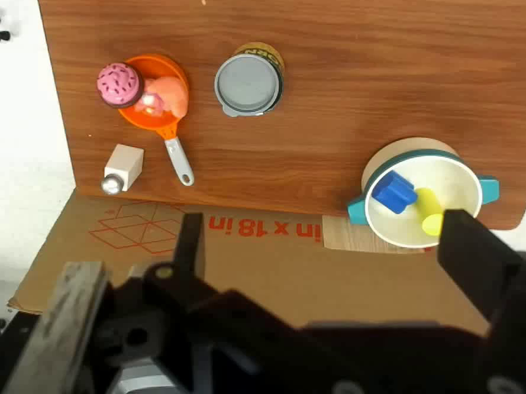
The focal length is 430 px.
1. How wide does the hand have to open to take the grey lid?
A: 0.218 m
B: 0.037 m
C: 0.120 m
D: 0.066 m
D
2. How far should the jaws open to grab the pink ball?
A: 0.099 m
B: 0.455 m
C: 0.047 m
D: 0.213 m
C
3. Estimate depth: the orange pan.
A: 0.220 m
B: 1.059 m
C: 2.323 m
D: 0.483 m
D
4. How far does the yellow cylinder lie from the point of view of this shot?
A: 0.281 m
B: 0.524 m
B
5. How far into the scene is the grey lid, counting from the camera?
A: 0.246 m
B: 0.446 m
B
